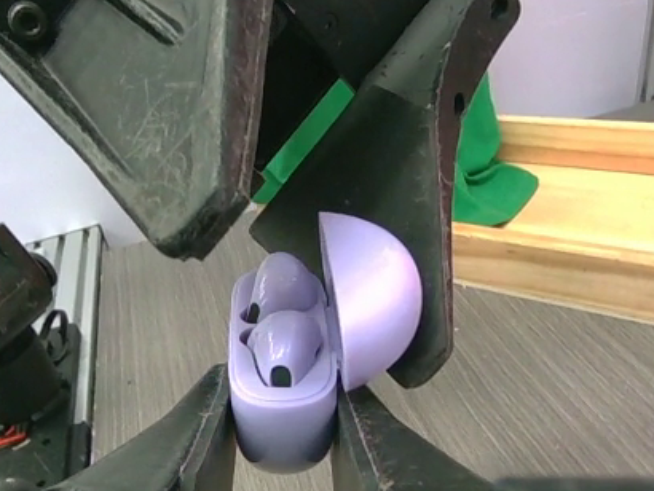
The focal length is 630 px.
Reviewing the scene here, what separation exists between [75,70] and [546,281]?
43.0 centimetres

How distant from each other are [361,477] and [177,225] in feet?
0.134

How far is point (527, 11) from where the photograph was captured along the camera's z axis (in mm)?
758

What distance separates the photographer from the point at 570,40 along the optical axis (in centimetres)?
79.0

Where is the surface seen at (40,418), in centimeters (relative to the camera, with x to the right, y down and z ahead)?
(-21.4, 12.9, 44.6)

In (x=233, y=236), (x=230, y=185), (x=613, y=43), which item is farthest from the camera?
(x=613, y=43)

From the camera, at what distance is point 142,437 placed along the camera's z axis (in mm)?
96

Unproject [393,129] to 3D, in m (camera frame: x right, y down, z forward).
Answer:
(0.016, -0.029, 0.161)

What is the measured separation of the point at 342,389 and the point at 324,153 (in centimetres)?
7.5

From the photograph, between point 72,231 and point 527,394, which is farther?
point 72,231

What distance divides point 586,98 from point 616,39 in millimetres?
73

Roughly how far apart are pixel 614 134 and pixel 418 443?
60.6cm

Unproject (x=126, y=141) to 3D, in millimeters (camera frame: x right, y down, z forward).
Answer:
(-31, -16, 96)

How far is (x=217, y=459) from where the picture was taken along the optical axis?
0.105m

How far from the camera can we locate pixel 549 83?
80.8 cm

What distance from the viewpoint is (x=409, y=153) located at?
0.505 feet

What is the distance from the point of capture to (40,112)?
10.7 centimetres

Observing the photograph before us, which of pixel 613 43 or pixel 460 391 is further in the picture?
pixel 613 43

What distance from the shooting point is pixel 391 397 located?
0.431 metres

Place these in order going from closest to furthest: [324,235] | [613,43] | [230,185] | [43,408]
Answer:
[230,185], [324,235], [43,408], [613,43]

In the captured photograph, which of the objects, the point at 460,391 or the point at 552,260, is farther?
the point at 552,260

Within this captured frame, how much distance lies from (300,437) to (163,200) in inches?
1.99

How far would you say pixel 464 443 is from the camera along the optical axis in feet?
1.268
